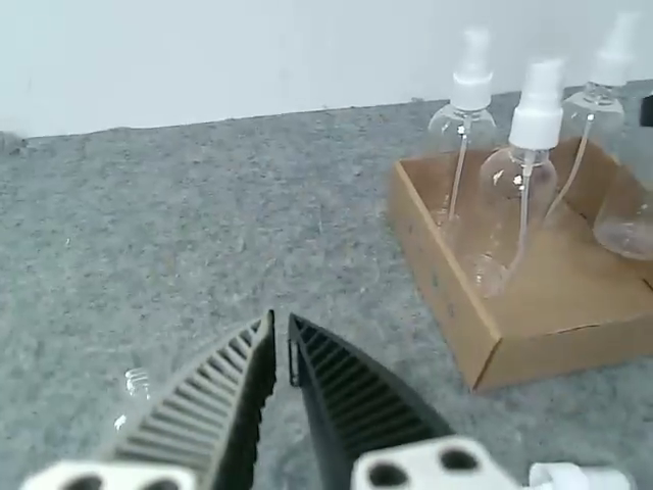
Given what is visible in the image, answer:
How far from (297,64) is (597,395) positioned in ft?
1.18

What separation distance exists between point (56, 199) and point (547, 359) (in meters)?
0.36

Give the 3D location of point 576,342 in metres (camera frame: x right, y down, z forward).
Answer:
(0.127, 0.048, 0.233)

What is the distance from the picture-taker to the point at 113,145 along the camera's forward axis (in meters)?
0.42

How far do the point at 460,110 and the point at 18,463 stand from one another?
0.30 m

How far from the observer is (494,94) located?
0.50 meters

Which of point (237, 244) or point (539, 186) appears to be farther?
point (237, 244)

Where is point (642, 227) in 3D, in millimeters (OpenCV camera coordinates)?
(207, -13, 302)

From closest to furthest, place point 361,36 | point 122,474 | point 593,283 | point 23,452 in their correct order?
point 122,474
point 23,452
point 593,283
point 361,36

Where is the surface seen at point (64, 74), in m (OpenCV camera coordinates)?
(-0.225, -0.149, 0.400)

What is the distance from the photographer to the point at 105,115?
1.414 feet

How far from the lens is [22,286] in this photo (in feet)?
0.99

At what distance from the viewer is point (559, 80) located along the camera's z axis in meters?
0.21

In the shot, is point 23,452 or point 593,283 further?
point 593,283

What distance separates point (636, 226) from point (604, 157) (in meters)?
0.06

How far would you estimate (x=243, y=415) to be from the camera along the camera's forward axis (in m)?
0.09

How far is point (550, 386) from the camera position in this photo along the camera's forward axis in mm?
255

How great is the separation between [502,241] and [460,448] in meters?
0.22

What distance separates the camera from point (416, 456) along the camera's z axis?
0.248ft

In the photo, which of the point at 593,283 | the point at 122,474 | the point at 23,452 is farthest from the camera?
the point at 593,283

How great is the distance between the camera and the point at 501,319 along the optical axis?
286 millimetres

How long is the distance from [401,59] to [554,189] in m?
0.26

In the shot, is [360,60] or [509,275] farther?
[360,60]
